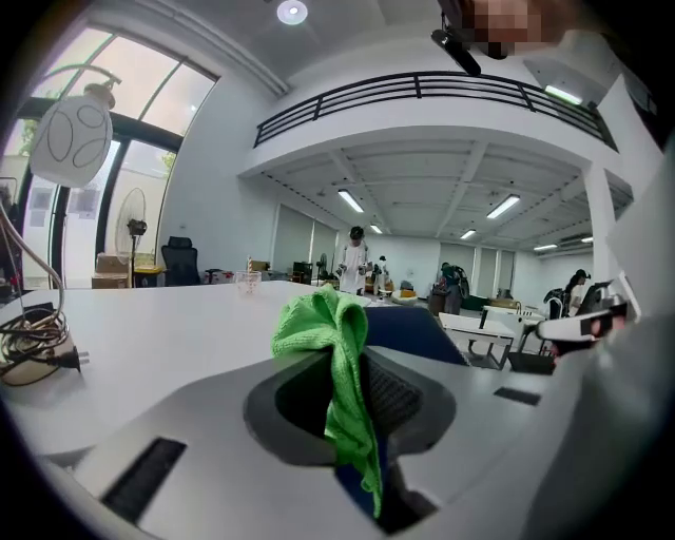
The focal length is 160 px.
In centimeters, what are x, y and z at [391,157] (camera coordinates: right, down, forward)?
(79.4, -174.6, 210.3)

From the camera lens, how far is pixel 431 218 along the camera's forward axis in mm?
4204

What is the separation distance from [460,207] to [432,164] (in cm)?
188.9

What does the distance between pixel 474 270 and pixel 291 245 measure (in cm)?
581.2

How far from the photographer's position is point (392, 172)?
8.243ft

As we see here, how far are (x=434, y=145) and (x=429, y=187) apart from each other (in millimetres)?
1200

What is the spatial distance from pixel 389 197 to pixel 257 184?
9.943 feet

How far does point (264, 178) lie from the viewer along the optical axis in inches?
120.41

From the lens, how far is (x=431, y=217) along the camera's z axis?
4.158 metres

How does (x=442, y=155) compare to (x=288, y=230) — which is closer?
(x=442, y=155)

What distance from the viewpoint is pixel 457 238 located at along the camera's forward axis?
447.4 cm

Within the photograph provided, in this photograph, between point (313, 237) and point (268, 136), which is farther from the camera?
point (313, 237)

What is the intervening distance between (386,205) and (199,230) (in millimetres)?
4238

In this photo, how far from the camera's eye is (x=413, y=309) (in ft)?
1.009

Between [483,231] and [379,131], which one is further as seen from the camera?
[483,231]

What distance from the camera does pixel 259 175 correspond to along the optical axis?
295.1cm

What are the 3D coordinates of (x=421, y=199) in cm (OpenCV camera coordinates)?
(190.8, -166.7, 334.9)

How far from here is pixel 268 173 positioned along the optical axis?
115.79 inches

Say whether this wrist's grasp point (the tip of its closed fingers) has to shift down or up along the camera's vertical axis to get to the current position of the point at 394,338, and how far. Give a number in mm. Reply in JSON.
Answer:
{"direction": "down", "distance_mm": 63}

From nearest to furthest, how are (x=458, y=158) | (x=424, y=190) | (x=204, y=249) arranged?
(x=458, y=158) → (x=204, y=249) → (x=424, y=190)

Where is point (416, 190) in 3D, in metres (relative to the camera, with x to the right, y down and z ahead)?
(1.593, -1.688, 2.970)

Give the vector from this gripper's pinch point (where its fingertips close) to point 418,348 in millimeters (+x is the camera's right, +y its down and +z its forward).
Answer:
(137, 93, 153)

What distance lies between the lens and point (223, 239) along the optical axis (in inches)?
100.35

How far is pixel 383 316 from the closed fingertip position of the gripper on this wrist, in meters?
0.174

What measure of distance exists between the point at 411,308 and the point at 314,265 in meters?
4.847

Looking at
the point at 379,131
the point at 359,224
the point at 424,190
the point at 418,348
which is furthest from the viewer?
the point at 359,224

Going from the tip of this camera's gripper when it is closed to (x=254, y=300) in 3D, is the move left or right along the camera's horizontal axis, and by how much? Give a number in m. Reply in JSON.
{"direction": "left", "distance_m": 0.296}
